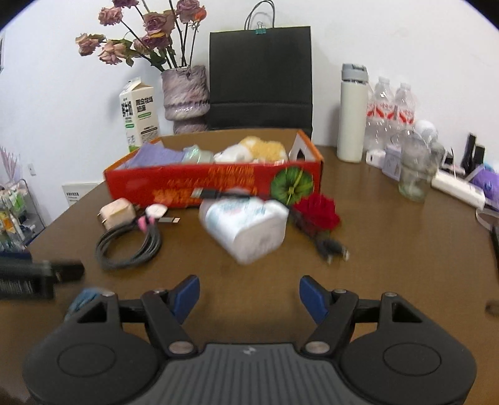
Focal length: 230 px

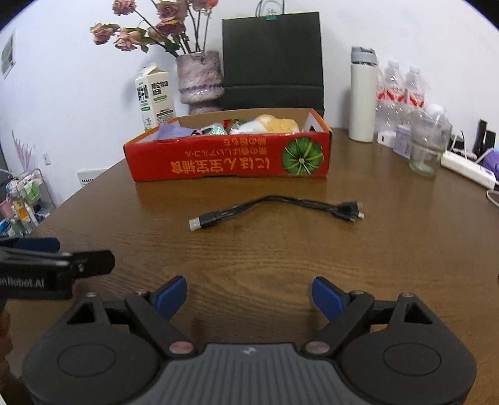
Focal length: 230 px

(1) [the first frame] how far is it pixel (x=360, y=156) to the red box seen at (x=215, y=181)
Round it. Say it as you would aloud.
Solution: fifteen inches
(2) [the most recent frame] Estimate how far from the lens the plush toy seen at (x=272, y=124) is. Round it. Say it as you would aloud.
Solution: seventeen inches
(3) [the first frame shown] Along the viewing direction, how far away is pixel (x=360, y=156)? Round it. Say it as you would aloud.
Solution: nineteen inches
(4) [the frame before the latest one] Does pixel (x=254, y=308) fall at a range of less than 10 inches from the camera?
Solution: yes
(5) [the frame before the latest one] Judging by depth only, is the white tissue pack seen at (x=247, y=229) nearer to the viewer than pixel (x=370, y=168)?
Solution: yes
